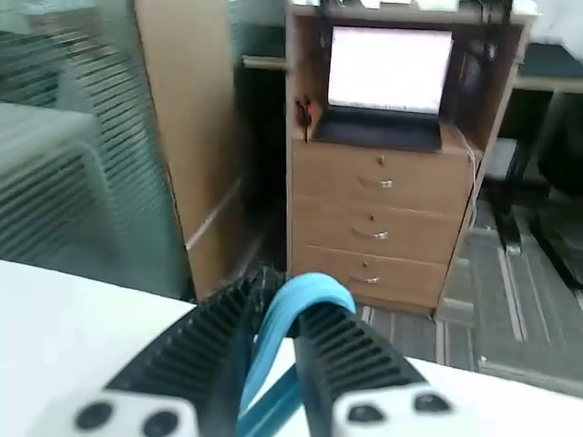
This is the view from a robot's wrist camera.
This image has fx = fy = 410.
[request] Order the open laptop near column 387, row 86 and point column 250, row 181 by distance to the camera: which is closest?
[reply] The open laptop near column 387, row 86 is nearer the lens.
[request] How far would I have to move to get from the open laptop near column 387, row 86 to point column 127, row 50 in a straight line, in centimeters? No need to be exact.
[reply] Just about 73 centimeters.
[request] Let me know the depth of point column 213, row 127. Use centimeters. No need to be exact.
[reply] Close to 150 centimeters.
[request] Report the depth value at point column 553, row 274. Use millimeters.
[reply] That's 1711 millimeters.
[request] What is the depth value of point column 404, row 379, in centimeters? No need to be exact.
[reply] Roughly 9 centimeters from the viewpoint.
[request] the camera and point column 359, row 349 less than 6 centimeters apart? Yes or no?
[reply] no
